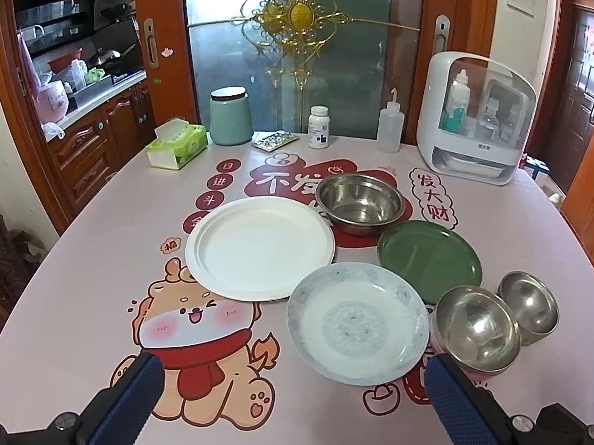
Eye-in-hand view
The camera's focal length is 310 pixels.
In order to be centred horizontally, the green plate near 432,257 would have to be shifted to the left.
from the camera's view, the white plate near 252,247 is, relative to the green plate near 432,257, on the left.
